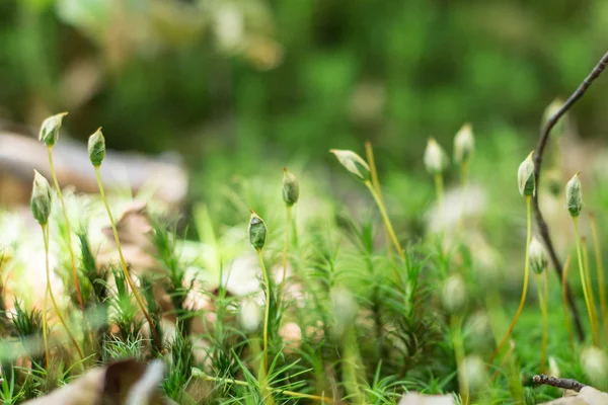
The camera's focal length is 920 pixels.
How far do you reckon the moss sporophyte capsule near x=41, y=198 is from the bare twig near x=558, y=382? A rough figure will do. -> 4 inches
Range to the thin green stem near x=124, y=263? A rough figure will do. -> 7 inches
